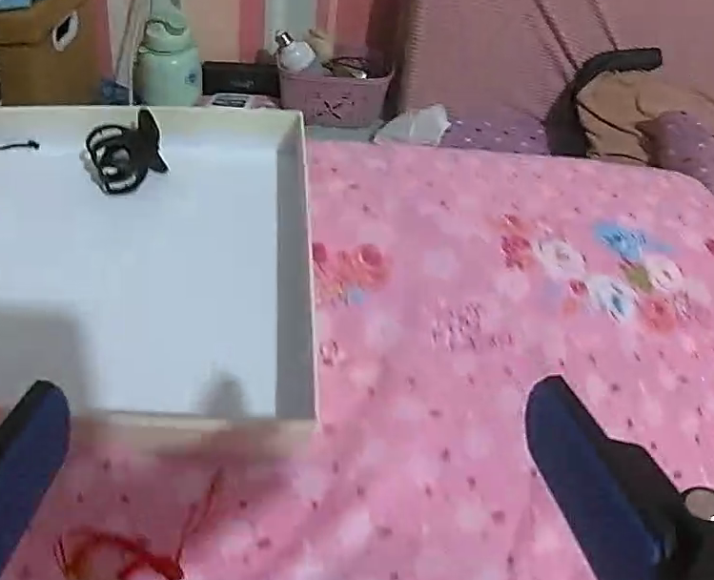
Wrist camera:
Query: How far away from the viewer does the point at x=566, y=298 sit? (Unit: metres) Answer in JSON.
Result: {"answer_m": 0.341}
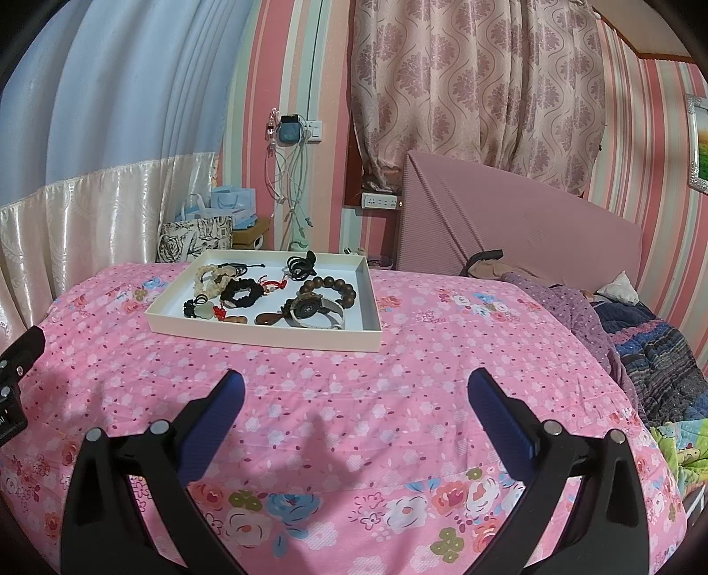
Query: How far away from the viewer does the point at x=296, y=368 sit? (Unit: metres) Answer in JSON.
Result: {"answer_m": 0.302}
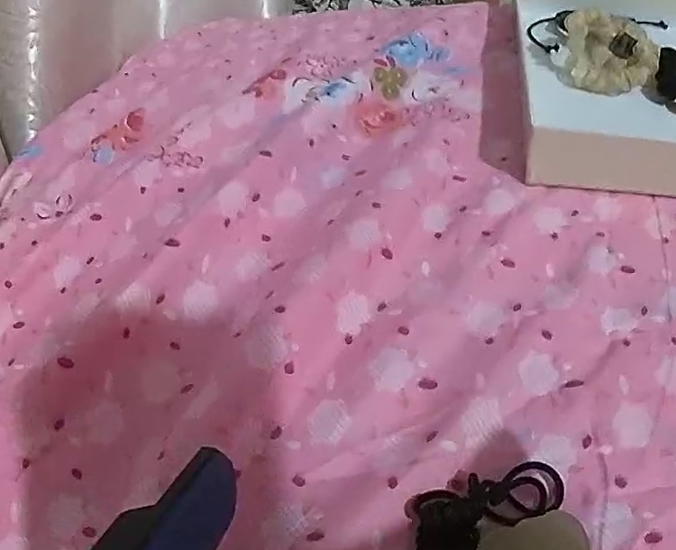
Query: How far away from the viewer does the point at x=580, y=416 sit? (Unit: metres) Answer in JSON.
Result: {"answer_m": 0.166}
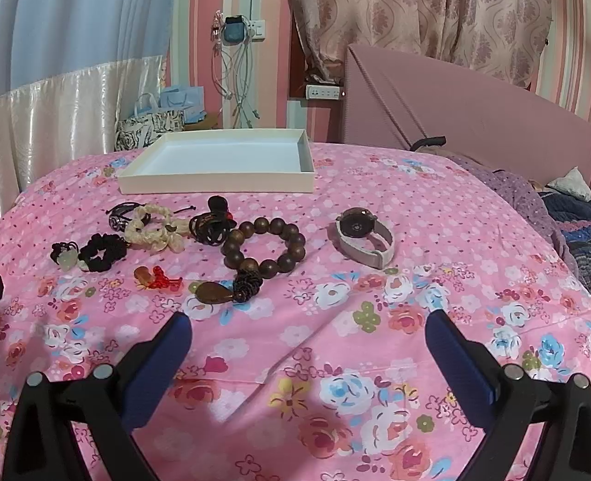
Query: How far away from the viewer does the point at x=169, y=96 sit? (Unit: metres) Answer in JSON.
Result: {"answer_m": 1.008}
